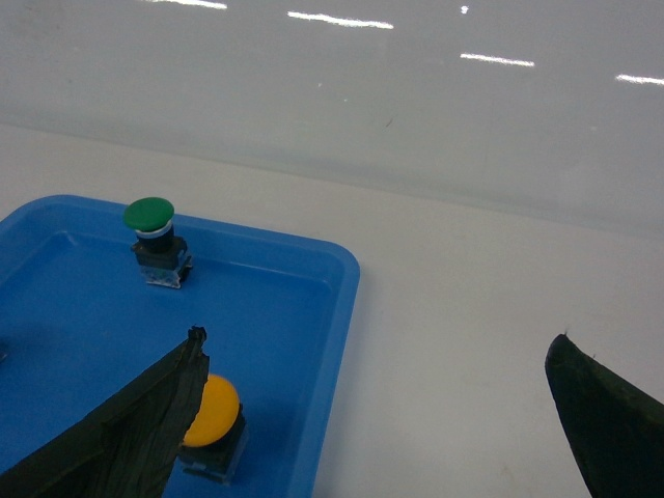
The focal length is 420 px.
Keeping the yellow button near column 220, row 404 where it is, which way must the tray near column 84, row 326 be moved to reach it, right or left? Right
The gripper should steer clear of the yellow button near column 220, row 404. Does that mean moving down or up in the image? Up
The green button near column 146, row 215 doesn't move, so does the yellow button near column 220, row 404 have to travel farther from the camera or closer to the camera to get to it? Farther
Can you say whether the gripper must move left to come in line with the green button near column 146, row 215, which is not moving? Yep
On screen, must the yellow button near column 220, row 404 move down or up to reach the tray near column 84, row 326? Up
